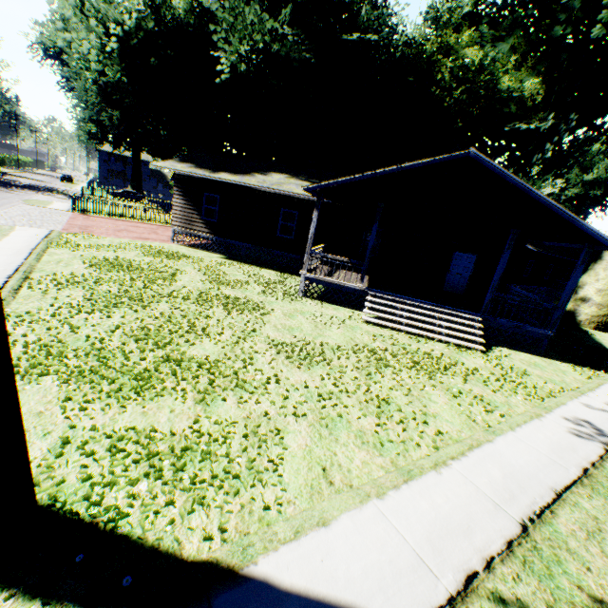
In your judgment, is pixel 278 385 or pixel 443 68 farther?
pixel 443 68

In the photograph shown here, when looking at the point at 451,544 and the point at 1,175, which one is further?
the point at 1,175

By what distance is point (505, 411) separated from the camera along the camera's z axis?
7.26 m

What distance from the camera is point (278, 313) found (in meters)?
10.9

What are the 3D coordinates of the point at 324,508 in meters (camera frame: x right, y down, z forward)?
(0.26, 2.56, 3.80)

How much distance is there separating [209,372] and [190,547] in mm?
3425

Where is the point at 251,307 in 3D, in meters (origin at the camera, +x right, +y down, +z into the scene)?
(-1.88, 0.12, 10.82)

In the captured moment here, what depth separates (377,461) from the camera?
16.1ft

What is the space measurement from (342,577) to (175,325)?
6722 mm

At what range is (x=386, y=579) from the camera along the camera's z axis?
317 centimetres

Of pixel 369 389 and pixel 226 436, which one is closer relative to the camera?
pixel 226 436

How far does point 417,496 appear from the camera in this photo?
168 inches

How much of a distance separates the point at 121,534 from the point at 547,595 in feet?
15.2

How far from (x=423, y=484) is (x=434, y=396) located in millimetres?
3134

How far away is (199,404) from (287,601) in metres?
3.20

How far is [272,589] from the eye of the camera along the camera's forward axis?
2.89 metres

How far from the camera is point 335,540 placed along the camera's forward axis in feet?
11.3

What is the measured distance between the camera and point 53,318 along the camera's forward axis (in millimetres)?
7234

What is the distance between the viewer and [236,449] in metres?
4.55

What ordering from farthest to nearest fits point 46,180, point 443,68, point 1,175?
point 46,180 → point 1,175 → point 443,68

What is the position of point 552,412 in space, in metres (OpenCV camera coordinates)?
(6.11, 2.68, 7.48)

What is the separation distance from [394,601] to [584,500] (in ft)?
13.1

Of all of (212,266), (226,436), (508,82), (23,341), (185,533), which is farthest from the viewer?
(508,82)
